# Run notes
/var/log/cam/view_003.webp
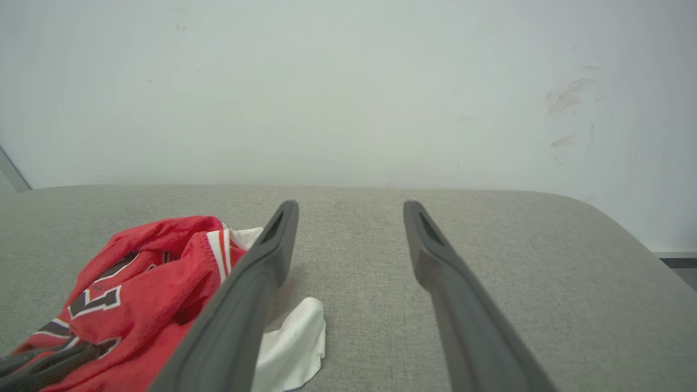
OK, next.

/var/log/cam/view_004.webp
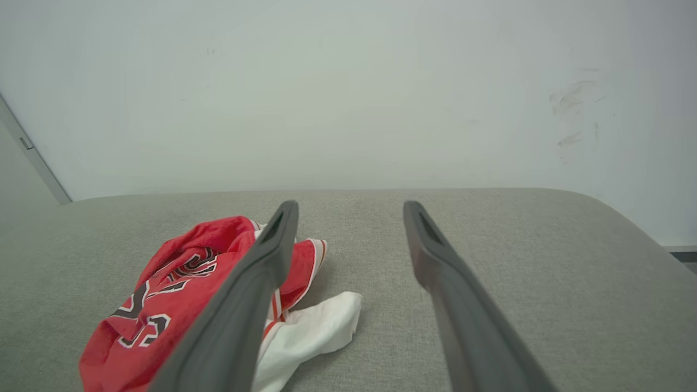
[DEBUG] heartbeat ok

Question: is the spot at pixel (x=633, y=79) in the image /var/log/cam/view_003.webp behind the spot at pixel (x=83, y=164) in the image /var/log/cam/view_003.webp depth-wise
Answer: No.

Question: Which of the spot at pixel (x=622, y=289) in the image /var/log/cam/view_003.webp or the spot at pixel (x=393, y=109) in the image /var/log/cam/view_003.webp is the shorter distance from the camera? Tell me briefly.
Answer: That's the spot at pixel (x=622, y=289) in the image /var/log/cam/view_003.webp.

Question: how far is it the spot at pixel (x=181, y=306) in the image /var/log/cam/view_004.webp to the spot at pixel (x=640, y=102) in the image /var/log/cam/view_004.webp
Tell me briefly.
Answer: Looks like 0.826 m.

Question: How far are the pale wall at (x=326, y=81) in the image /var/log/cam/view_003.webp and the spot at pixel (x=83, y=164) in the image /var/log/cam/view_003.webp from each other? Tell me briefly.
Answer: 0.686 m

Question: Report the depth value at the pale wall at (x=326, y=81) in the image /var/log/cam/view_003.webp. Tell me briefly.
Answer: That's 0.515 m.

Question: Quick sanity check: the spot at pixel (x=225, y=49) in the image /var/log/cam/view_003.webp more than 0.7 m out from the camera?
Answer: No.

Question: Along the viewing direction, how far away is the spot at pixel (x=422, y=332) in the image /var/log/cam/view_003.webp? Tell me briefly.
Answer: About 0.218 m from the camera.

